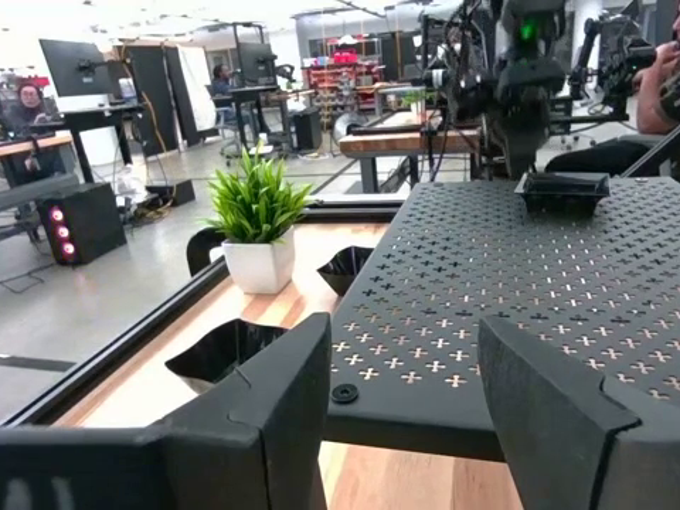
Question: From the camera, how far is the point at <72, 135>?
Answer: 3.67 meters.

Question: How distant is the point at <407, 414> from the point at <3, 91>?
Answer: 4.05 meters.

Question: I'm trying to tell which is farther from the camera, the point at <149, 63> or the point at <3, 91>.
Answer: The point at <149, 63>.

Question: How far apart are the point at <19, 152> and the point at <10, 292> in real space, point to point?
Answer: 0.98 meters.

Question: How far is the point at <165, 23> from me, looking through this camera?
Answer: 4.53 meters.

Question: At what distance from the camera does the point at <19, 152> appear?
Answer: 3.33 meters.

